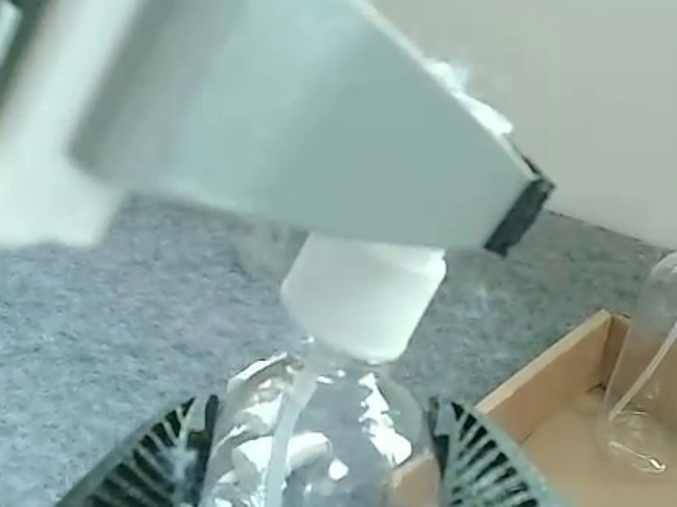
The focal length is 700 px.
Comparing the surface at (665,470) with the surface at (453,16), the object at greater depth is the surface at (453,16).
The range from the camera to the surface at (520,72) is 18.2 inches.
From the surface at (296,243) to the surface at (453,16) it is 7.4 inches.
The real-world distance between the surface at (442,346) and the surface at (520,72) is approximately 8.2 inches.
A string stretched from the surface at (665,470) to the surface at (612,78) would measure 9.7 inches.
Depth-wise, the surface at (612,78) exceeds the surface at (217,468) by 12.8 inches.
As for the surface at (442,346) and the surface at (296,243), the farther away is the surface at (296,243).
